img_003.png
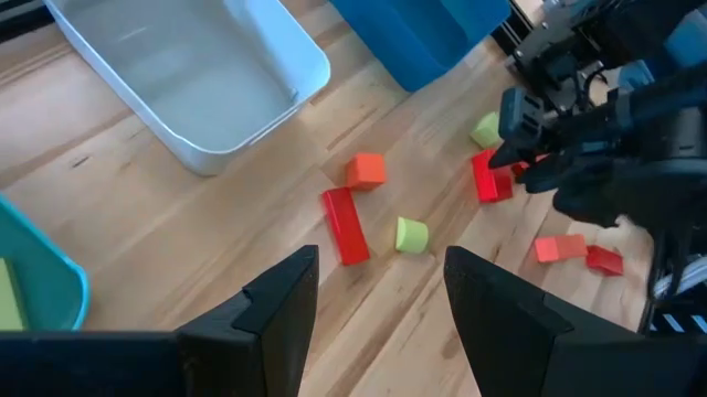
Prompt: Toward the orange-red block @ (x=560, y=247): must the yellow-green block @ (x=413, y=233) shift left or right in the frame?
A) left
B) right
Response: B

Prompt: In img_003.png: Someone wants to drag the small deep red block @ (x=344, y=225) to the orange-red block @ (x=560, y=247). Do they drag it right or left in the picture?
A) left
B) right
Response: B

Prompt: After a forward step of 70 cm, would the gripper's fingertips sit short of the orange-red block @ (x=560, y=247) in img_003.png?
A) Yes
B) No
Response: B

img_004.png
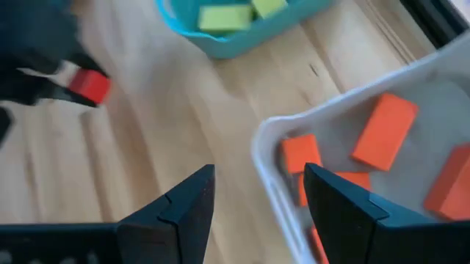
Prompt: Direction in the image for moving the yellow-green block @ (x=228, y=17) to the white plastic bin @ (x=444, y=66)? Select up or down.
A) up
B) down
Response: B

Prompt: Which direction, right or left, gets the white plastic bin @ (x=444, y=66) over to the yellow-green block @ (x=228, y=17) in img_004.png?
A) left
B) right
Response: A

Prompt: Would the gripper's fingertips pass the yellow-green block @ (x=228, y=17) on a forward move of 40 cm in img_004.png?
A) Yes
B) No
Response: A

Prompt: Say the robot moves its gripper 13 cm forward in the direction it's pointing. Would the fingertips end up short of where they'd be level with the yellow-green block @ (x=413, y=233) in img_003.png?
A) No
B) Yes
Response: B

